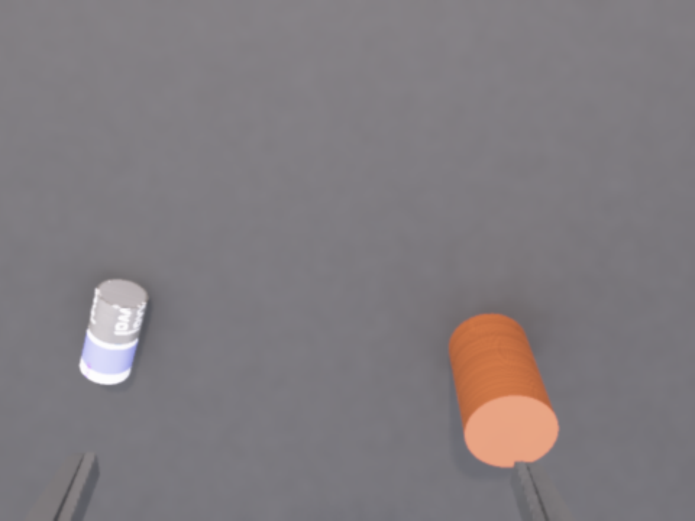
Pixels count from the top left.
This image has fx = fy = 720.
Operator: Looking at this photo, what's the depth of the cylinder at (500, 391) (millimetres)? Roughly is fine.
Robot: That's 330mm.
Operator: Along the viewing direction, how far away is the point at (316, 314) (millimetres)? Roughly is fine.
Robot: Estimated at 389mm.
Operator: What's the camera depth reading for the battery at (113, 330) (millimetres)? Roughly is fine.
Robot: I'd estimate 364mm.
